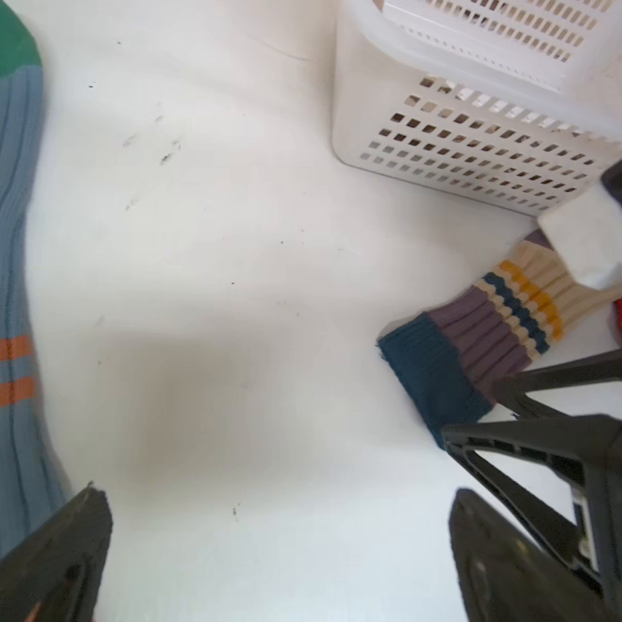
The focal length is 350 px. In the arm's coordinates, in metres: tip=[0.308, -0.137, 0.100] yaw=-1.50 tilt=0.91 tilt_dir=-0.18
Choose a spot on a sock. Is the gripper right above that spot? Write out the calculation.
Sock: at (475, 340)
Going straight down, the gripper lands at: (225, 488)
Offset right in the image: about 0.160 m
Offset up in the image: about 0.083 m
Image right, in the arm's axes = (cos(yaw), sin(yaw)) = (cos(-1.50), sin(-1.50)) = (0.071, -0.997)
Image up, in the arm's axes = (-sin(yaw), cos(yaw)) = (0.997, 0.071)
Move = offset right * image right + offset up * image up = 0.160 * (0.071, -0.997) + 0.083 * (0.997, 0.071) = (0.094, -0.154) m
Target = tip + move = (0.308, -0.137) + (0.094, -0.154) = (0.402, -0.291) m
Distance to move = sqrt(0.094^2 + (-0.154)^2) = 0.180 m
Lined up (within 0.02 m)? 0.180 >= 0.02, so no
